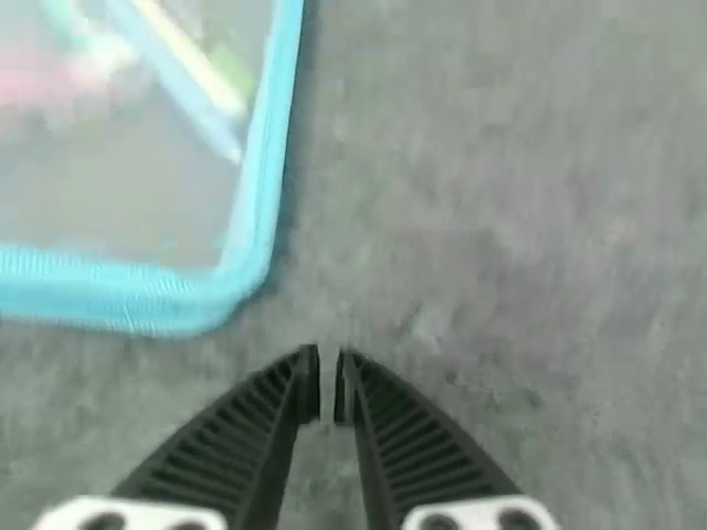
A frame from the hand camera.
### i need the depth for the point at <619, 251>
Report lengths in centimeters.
20.3 centimeters

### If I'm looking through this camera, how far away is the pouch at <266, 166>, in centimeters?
17.7 centimeters

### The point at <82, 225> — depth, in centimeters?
16.7 centimeters

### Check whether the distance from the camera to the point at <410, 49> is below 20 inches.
Yes

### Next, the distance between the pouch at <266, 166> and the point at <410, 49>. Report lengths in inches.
3.8 inches

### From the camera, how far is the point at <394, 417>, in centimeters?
10.0 centimeters

